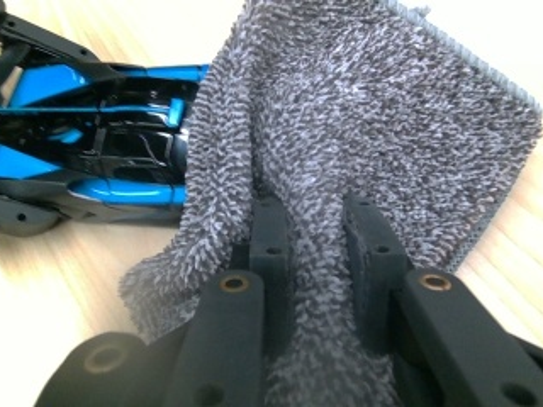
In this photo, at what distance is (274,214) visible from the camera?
0.091m

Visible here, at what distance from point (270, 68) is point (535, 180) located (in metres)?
0.108

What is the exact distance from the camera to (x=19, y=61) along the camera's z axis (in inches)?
6.10

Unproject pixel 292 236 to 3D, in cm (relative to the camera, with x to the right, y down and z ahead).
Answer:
(0.5, 0.8, 9.3)

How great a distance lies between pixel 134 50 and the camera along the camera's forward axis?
19.2 cm

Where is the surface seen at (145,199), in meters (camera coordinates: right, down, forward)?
(-0.044, -0.002, 0.131)

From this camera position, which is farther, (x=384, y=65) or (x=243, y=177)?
(x=384, y=65)

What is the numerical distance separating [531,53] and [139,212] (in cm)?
17.9

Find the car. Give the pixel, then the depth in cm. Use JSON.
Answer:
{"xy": [90, 144], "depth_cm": 13.3}

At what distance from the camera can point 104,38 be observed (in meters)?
0.198

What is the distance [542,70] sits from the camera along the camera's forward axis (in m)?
0.155

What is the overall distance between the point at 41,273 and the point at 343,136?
5.12 inches

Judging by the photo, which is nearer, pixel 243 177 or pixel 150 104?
pixel 243 177

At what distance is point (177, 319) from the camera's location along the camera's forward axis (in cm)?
8.6

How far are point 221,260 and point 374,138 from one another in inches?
2.47

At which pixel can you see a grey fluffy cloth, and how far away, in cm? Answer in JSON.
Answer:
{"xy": [362, 109], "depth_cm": 12.2}

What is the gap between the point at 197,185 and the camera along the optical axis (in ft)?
0.324

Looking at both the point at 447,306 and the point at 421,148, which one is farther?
the point at 421,148

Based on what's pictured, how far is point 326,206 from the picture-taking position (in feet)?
0.317
